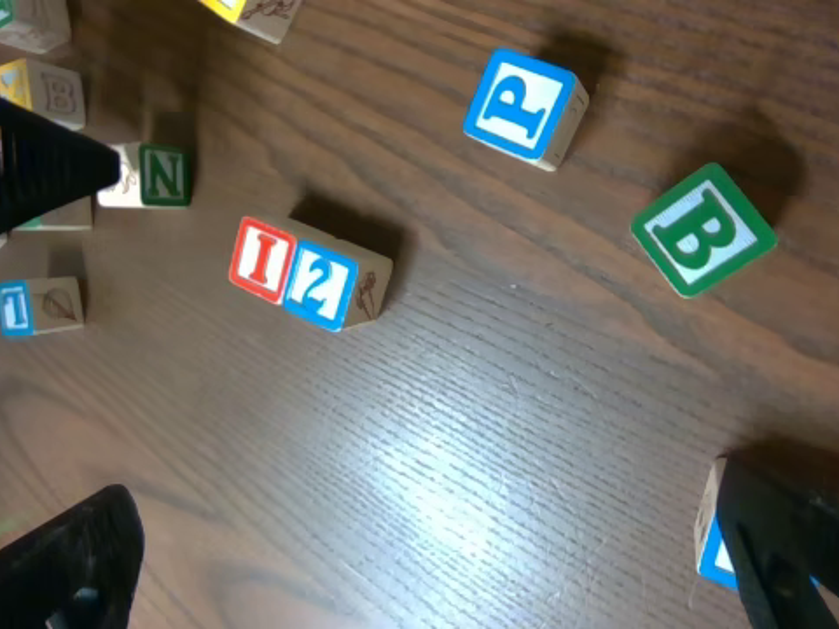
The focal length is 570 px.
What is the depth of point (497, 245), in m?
0.223
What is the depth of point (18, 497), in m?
0.386
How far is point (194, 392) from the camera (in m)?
0.303
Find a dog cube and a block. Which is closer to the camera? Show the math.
Dog cube: at (39, 303), depth ≈ 31.1 cm
Block: at (528, 107), depth ≈ 18.2 cm
Depths: 18.2 < 31.1
Closer to the camera: block
